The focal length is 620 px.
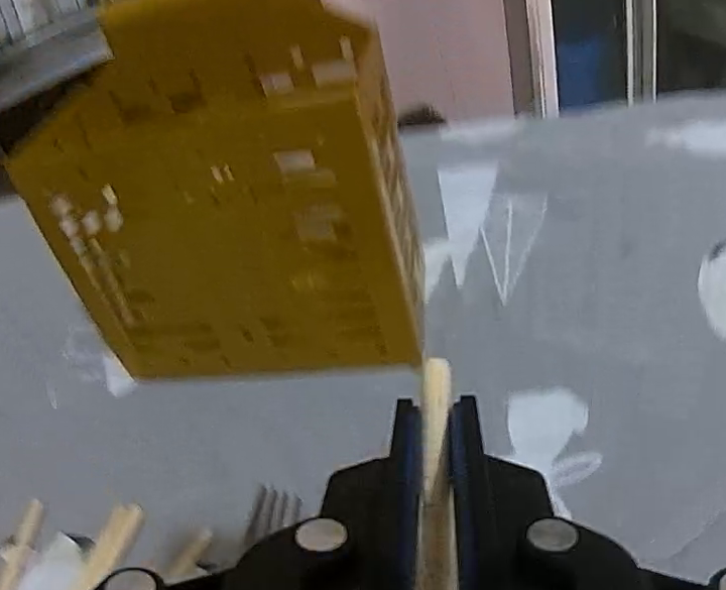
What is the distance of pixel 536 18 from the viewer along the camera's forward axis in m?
1.208

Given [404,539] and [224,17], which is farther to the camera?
[224,17]

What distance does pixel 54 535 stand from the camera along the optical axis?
0.796 ft

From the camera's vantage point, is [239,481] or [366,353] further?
[366,353]

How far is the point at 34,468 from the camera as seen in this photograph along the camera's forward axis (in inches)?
10.74

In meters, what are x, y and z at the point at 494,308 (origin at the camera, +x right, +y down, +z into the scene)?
(0.061, 0.006, 0.285)

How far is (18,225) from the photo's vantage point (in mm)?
456

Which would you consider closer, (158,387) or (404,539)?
(404,539)

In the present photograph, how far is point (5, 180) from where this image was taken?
1.074 metres

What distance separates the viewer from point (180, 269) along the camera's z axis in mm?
251

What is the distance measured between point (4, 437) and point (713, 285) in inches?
14.53

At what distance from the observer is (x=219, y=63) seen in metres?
0.264

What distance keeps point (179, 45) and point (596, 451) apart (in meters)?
0.247

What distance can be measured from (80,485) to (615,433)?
23.5 cm

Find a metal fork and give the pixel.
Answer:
[271, 514]

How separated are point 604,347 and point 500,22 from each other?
118.7 centimetres

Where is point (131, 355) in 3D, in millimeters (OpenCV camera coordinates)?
(-115, 31, 294)

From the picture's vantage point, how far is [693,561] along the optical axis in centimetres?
17.5
